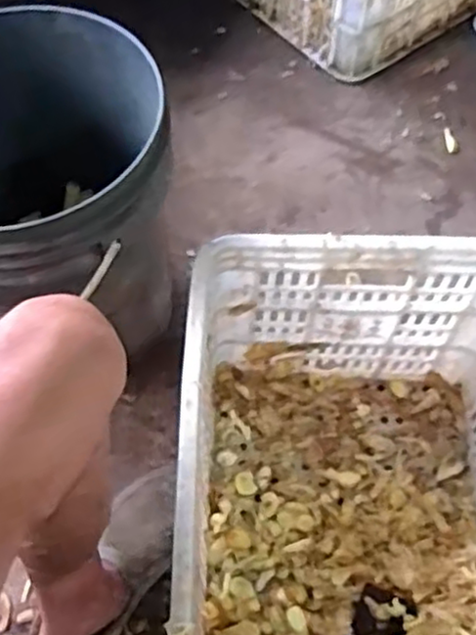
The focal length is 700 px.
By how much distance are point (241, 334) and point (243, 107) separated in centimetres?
52.8

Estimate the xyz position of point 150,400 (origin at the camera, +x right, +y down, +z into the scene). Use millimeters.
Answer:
(-120, 113, 926)

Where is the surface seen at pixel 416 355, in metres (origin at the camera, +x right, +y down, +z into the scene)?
(0.219, 0.049, 0.894)

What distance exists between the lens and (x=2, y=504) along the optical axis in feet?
1.40

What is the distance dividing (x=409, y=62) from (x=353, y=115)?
6.46 inches

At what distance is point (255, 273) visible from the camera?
739 mm

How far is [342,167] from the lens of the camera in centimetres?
115.7

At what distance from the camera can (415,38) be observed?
128.3 centimetres

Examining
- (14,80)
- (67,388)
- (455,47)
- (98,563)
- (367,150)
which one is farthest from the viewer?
(455,47)

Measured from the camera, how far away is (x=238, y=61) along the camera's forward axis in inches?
50.05

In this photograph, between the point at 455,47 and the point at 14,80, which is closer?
the point at 14,80

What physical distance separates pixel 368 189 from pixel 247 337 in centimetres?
40.5

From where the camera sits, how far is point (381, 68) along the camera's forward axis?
1.27 meters

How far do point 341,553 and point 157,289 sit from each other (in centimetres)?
37.7

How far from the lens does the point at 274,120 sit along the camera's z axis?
1.20 meters

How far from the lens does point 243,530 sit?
81.7 centimetres

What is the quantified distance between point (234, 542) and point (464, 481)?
290mm

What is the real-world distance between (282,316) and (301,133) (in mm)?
484

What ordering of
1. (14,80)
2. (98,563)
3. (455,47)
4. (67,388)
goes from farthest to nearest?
(455,47), (14,80), (98,563), (67,388)

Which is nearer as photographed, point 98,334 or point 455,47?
point 98,334

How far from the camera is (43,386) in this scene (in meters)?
0.41

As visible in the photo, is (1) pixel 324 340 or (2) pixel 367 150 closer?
(1) pixel 324 340

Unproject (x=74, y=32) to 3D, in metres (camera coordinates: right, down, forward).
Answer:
(-0.181, -0.311, 0.766)
